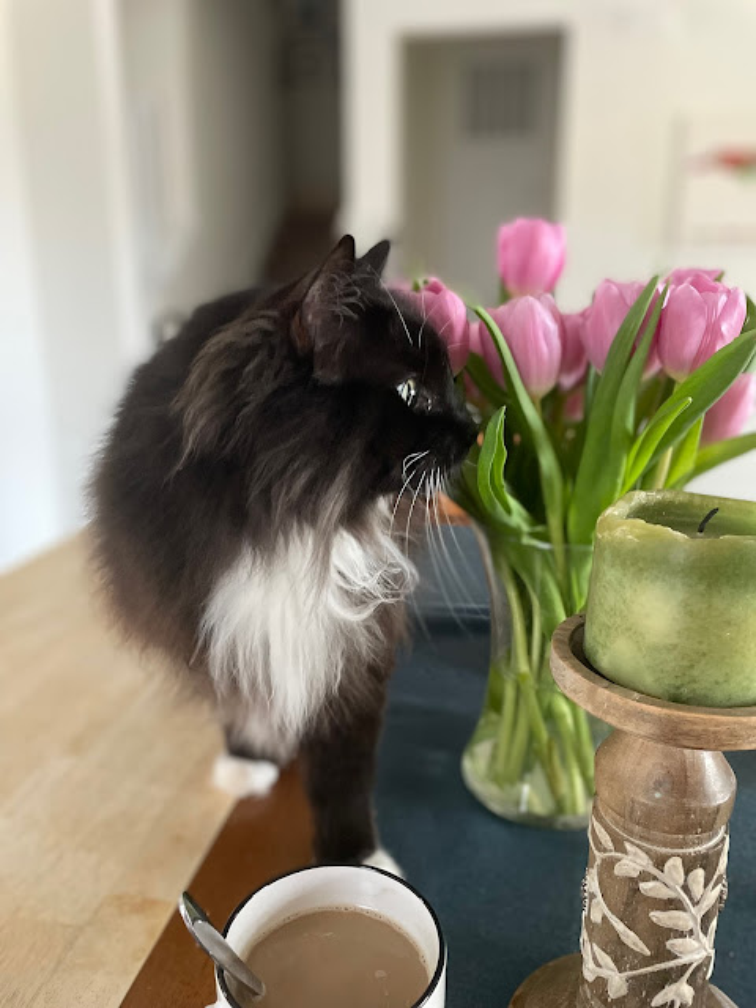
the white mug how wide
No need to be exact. around 9 cm
